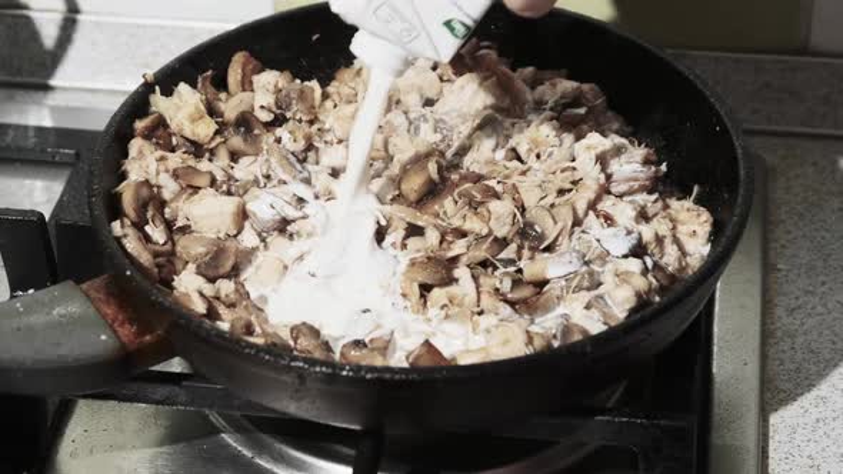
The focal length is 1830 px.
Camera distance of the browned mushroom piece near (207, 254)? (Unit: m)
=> Around 0.717 m
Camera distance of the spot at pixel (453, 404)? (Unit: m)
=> Around 0.636 m
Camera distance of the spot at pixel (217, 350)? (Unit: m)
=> Around 0.637 m
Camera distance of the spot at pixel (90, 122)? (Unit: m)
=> Around 0.905 m
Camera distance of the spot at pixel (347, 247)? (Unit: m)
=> Around 0.715 m
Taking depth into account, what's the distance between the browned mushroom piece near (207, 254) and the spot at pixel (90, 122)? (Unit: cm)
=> Around 21.4 cm
